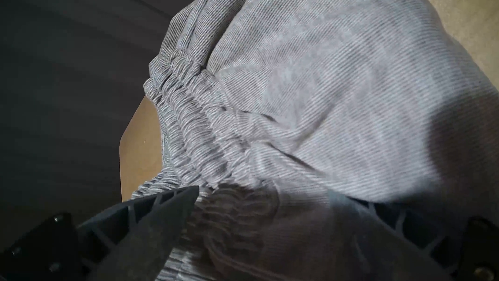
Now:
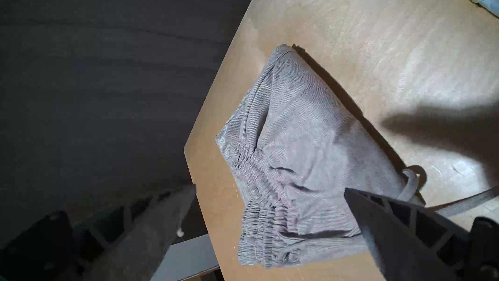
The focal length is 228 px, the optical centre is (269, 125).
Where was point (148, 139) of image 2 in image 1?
[87, 138]
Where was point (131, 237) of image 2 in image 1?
on the gripper
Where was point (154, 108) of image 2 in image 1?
[101, 97]
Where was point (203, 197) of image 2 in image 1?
hidden
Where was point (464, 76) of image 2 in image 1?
out of view
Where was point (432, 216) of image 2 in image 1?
on the gripper
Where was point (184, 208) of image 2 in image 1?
on the gripper
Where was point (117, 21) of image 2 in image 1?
out of view
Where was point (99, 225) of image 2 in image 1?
on the gripper
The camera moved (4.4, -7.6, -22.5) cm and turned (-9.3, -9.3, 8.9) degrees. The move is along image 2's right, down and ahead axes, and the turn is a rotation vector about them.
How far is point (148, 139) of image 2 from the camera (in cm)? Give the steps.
In image 1: (87, 138)
Lens distortion: too large to triangulate
Depth by eye ≈ 137.2 cm
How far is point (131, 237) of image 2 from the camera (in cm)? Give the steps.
In image 1: it moves with the camera, so can't triangulate
Depth by eye ≈ 5.9 cm
